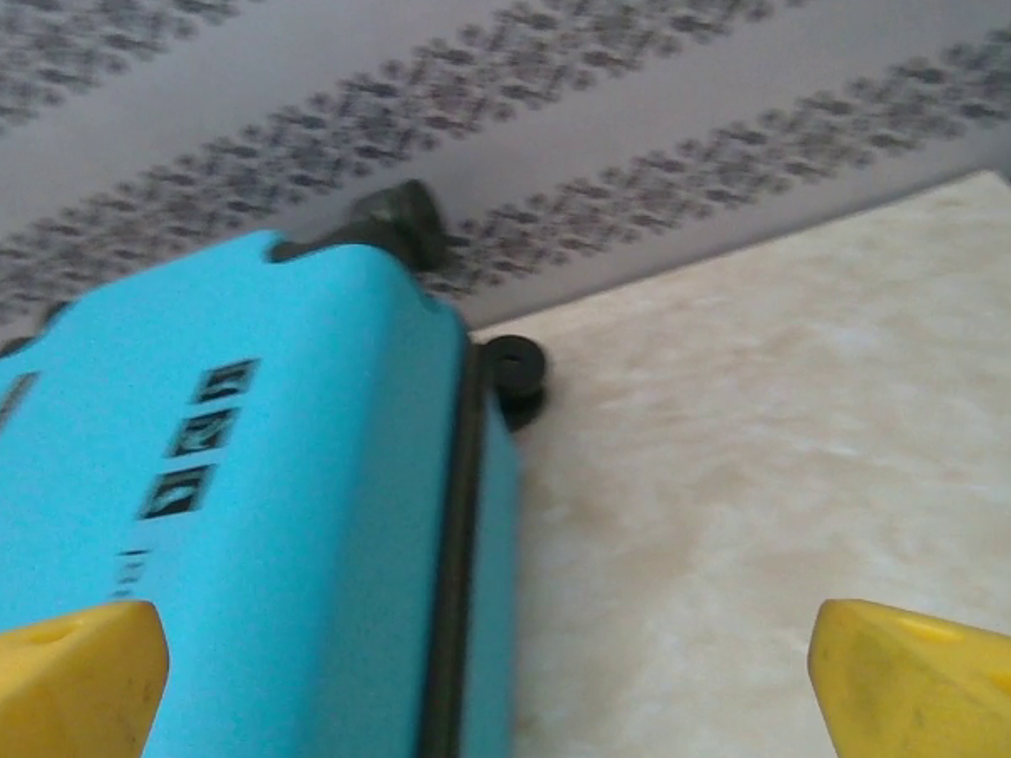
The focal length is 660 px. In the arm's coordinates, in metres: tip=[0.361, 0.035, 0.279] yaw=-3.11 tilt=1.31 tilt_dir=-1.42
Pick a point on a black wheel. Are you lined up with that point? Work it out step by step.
Black wheel: pixel (518, 372)
Spot straight below the gripper: below the picture
Error right in the picture ≈ -0.065 m
Error up in the picture ≈ 0.313 m
Picture right, in the arm's axes = (cos(yaw), sin(yaw)) = (cos(-3.11), sin(-3.11)) = (-1.000, -0.032)
Picture up, in the arm's axes = (-sin(yaw), cos(yaw)) = (0.032, -1.000)
Move = error right × picture right + error up × picture up = -0.065 × (-1.000, -0.032) + 0.313 × (0.032, -1.000) = (0.075, -0.311) m
Target = tip + move = (0.361, 0.035) + (0.075, -0.311) = (0.436, -0.276) m
Distance to move = √(0.075² + (-0.311)²) = 0.320 m
Lined up (within 0.02 m)? 0.320 ≥ 0.02, so no
